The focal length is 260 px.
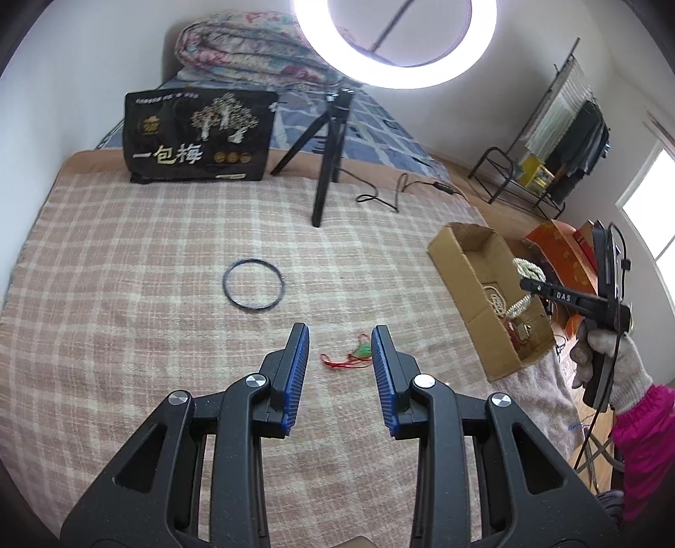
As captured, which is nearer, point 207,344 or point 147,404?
point 147,404

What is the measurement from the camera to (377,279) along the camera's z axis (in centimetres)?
34.9

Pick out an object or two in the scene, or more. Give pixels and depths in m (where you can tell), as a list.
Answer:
- glowing ring light [397,42]
- thin black bangle [254,287]
- tripod [325,169]: 0.350 m
- black printed bag [198,135]: 0.298 m
- plaid blanket [127,261]: 0.228 m

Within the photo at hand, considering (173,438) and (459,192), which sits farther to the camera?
(459,192)

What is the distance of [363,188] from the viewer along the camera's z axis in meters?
0.48

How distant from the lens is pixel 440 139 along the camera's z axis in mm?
1764

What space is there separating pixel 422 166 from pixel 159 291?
2.469 ft

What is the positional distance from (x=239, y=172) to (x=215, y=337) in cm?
25.7

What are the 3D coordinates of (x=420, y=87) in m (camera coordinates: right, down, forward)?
(0.114, -0.248, 0.285)

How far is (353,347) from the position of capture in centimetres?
27.4

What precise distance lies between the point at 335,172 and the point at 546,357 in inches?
21.98

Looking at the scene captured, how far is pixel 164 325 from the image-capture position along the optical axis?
211mm

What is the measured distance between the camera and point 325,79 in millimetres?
864

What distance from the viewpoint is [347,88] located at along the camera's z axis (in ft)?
0.95

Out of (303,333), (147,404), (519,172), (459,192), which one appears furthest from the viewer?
(519,172)

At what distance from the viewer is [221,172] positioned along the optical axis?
0.35 m

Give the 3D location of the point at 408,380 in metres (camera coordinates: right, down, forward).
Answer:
(0.024, 0.039, 0.081)

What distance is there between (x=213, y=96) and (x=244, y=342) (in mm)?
317
